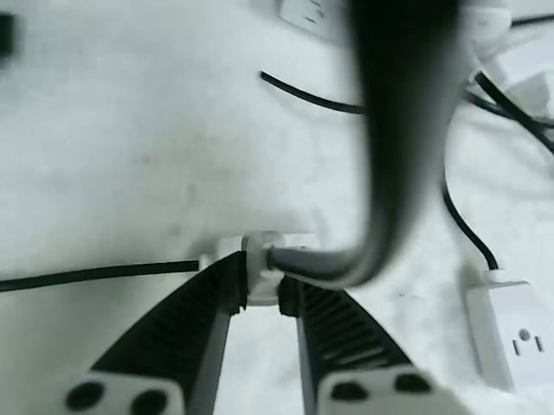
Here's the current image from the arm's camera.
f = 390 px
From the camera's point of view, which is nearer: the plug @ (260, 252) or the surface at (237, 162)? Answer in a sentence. For the plug @ (260, 252) versus the surface at (237, 162), closer to the camera is the plug @ (260, 252).
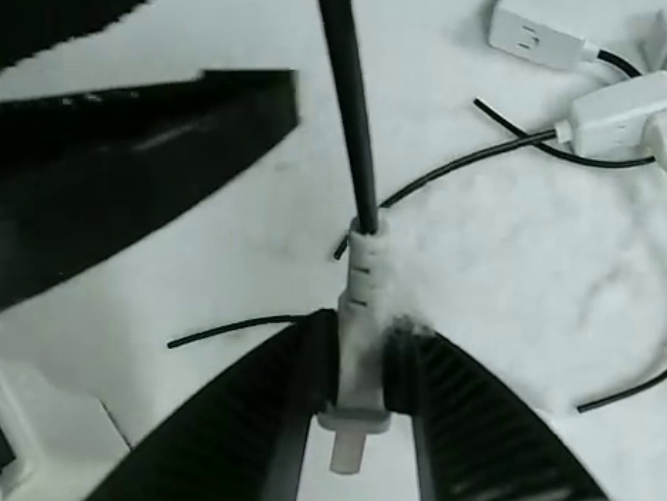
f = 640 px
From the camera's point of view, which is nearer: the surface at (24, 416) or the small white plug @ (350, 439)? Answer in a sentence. For the surface at (24, 416) versus the small white plug @ (350, 439), closer to the camera is the small white plug @ (350, 439).
